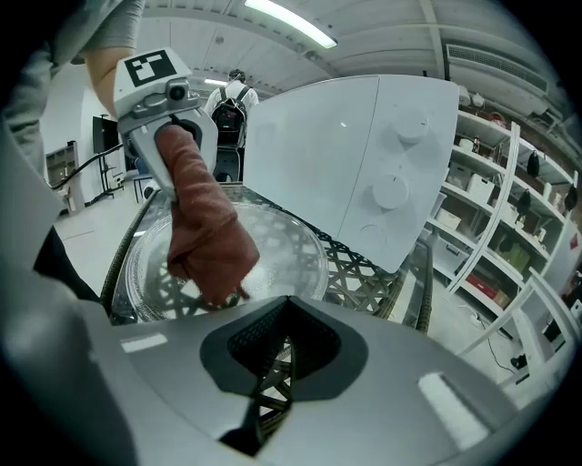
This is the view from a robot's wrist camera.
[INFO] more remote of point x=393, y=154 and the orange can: Not visible
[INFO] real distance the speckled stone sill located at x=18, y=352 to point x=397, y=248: No speckled stone sill in view
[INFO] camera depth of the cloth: 9 centimetres
